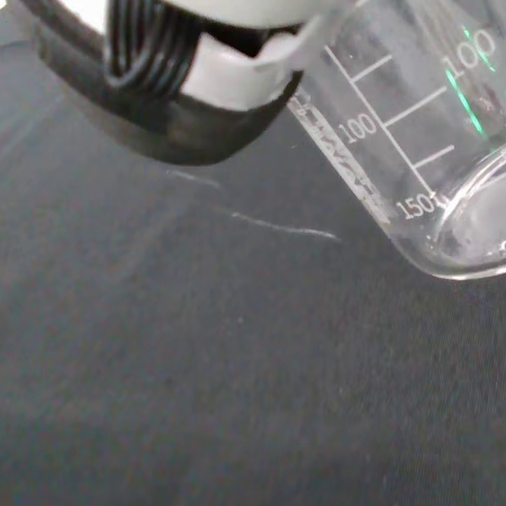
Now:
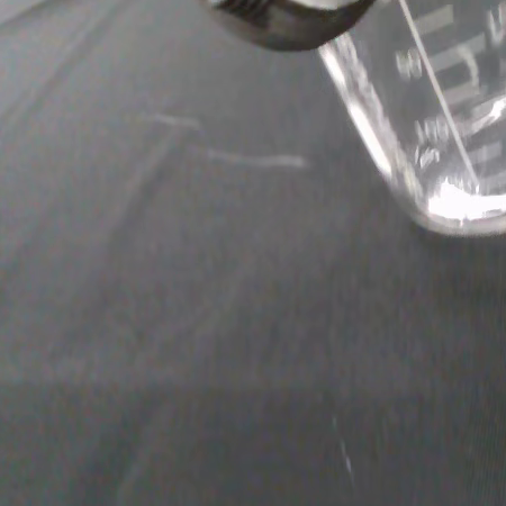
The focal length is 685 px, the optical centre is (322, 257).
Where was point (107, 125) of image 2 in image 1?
[116, 172]
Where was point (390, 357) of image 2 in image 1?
[436, 423]
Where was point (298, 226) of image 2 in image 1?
[332, 292]
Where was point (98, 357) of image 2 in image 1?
[122, 399]
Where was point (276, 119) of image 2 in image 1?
[301, 189]
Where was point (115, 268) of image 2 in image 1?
[135, 313]
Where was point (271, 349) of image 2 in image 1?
[312, 406]
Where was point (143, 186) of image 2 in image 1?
[161, 236]
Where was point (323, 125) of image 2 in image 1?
[350, 201]
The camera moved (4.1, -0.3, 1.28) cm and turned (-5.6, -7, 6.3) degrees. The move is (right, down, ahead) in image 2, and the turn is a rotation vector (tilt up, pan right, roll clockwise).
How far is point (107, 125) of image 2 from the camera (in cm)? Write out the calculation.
Same point in image 1: (116, 172)
Lens distortion: small
Corrected for the turn = (116, 172) rotated by (5.6, 7, -6.3) degrees = (190, 125)
Disparity in x = 190 - 107 = 83 px
Pixels from centre = 190 - 322 = -132 px
Depth = (focal length * move right - pixels from centre * move ahead) / disparity = (685 * 4.1 - (-132) * 1.28) / 83 = (2808.5 - (-168.96)) / 83 = 2977.46 / 83 = 35.9 cm
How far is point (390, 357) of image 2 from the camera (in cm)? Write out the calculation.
Same point in image 1: (436, 423)
Lens distortion: small
Corrected for the turn = (436, 423) rotated by (5.6, 7, -6.3) degrees = (536, 339)
Disparity in x = 536 - 390 = 146 px
Pixels from centre = 536 - 322 = 214 px
Depth = (focal length * move right - pixels from centre * move ahead) / disparity = (685 * 4.1 - 214 * 1.28) / 146 = (2808.5 - 273.92) / 146 = 2534.58 / 146 = 17.4 cm
